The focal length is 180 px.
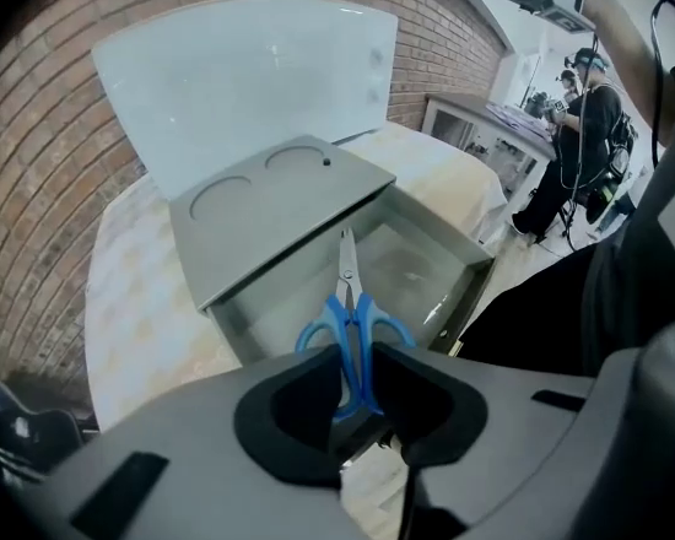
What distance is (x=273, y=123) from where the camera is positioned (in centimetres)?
23.2

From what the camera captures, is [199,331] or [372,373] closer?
[372,373]

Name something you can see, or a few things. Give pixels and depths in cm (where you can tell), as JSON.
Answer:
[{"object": "lid", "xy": [281, 198], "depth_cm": 19.3}, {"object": "tabletop", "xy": [141, 316]}, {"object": "scissors", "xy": [346, 276]}, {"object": "open box", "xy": [453, 276], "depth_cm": 19.0}]

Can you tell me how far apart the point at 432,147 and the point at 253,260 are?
444mm

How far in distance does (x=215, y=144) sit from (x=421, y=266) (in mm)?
315

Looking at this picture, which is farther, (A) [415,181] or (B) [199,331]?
(A) [415,181]

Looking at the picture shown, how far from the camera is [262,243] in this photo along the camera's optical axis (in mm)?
163

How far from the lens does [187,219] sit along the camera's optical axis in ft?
0.615

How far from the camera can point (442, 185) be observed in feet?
0.921

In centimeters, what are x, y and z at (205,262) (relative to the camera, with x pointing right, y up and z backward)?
(-12.4, 0.6, -15.6)

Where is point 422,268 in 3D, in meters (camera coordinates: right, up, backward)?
(0.096, 0.001, -0.197)

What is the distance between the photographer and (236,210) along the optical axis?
18.8 centimetres

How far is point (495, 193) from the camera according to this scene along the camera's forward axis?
311 mm

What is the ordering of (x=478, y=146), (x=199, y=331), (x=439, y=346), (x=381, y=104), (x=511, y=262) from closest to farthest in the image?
(x=439, y=346) < (x=199, y=331) < (x=381, y=104) < (x=511, y=262) < (x=478, y=146)

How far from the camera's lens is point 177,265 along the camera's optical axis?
0.198 meters

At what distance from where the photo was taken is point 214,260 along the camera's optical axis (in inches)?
6.17

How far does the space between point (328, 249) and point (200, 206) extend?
170mm

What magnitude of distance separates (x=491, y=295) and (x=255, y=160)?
139.2 cm
